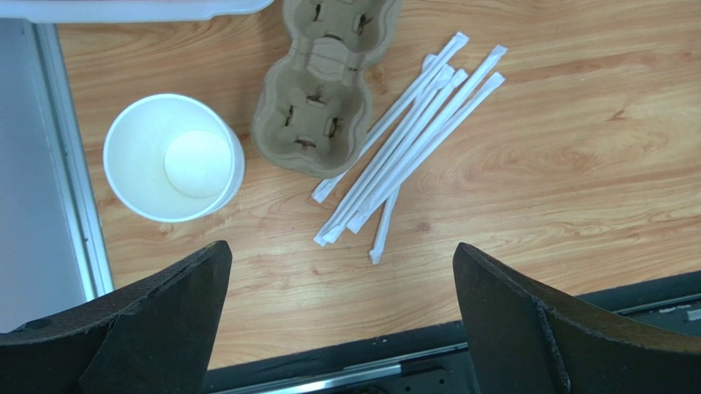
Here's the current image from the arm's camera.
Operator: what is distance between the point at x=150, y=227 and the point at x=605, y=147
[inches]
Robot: 20.7
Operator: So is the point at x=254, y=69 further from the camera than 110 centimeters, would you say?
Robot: No.
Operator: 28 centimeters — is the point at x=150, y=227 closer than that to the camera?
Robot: No.
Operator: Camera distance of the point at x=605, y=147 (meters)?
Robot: 0.471
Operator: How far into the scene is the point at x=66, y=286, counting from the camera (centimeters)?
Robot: 43.5
